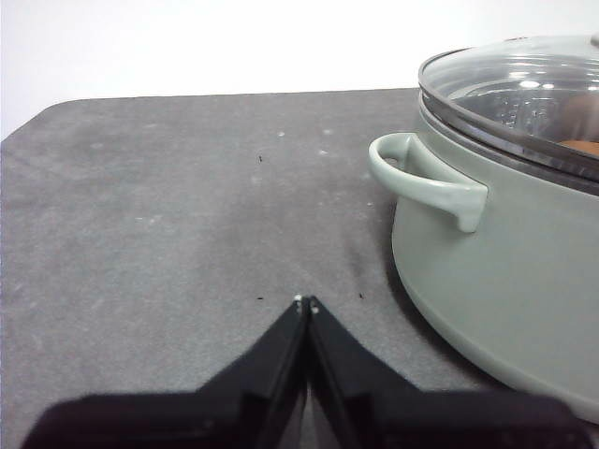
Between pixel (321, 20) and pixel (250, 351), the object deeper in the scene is pixel (321, 20).
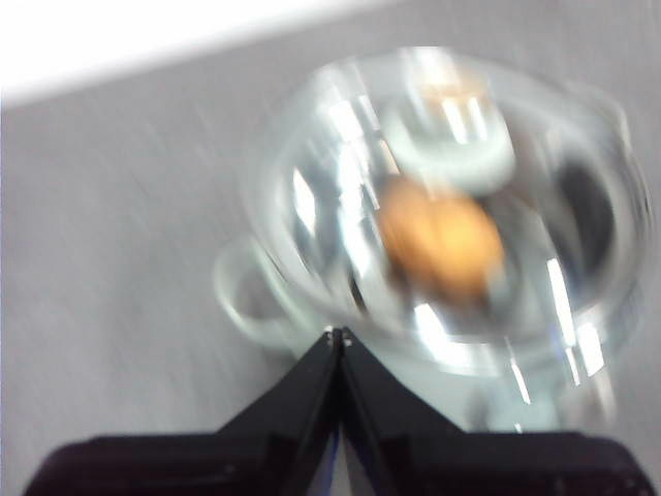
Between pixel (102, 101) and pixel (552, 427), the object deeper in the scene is pixel (102, 101).
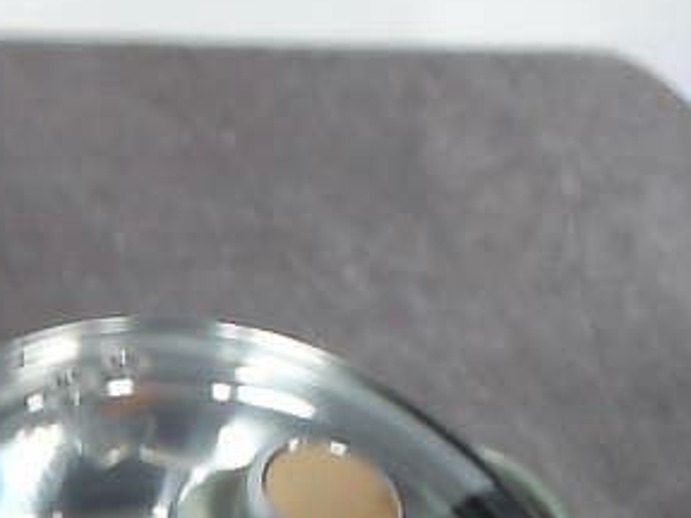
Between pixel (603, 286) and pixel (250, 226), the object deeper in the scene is pixel (603, 286).
